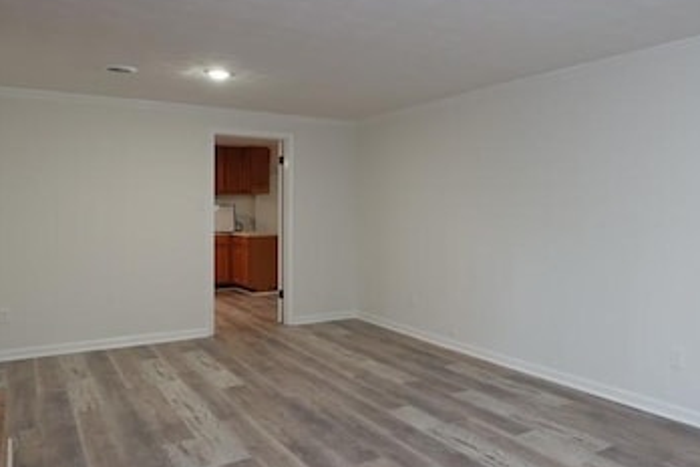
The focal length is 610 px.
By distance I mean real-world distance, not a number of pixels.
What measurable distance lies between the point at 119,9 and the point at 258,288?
6643mm

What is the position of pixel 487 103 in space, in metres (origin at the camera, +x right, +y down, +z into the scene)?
(1.20, -1.12, 5.07)

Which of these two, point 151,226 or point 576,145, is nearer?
point 576,145

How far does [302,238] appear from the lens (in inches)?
278

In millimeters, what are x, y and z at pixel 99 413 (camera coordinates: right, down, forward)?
(-1559, 1151, 4356)

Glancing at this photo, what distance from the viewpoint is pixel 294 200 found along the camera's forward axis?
23.0 feet

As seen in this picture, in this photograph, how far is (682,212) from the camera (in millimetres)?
3465

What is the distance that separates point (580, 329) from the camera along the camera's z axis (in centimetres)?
423

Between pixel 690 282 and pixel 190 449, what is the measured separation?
307cm

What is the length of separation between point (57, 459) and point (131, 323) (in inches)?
111

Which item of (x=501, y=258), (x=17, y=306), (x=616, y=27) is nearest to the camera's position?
(x=616, y=27)

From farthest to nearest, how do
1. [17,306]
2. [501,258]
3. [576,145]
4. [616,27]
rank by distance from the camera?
[17,306], [501,258], [576,145], [616,27]

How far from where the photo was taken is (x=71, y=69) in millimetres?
4850

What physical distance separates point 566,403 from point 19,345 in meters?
4.73

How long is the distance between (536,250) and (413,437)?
1832 mm

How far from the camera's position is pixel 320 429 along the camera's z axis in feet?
12.5

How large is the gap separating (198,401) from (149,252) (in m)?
2.33

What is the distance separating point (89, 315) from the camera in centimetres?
621

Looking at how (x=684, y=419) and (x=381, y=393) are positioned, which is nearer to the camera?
(x=684, y=419)

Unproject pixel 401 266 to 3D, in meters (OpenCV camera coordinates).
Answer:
(0.58, 0.34, 6.45)

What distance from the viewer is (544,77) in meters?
4.42

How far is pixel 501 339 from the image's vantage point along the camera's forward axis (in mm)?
5032
